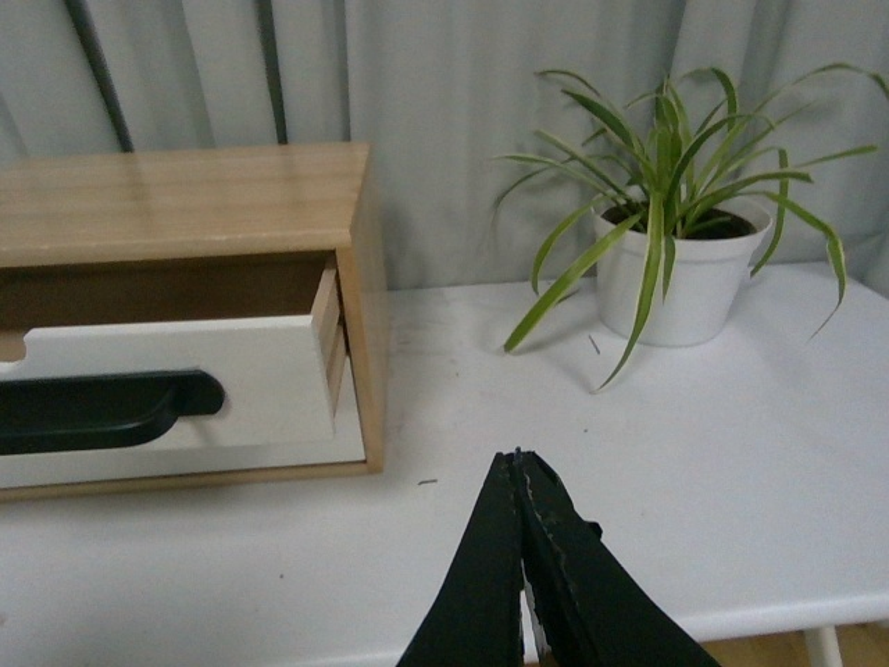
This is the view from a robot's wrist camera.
<question>How far across, left or right, is the drawer at (250, 375) from the jaws?</question>
<answer>left 4.3 inches</answer>
<question>How far should I advance the hand so its fingertips are level with the drawer at (250, 375)?</question>
<answer>~6.5 inches</answer>
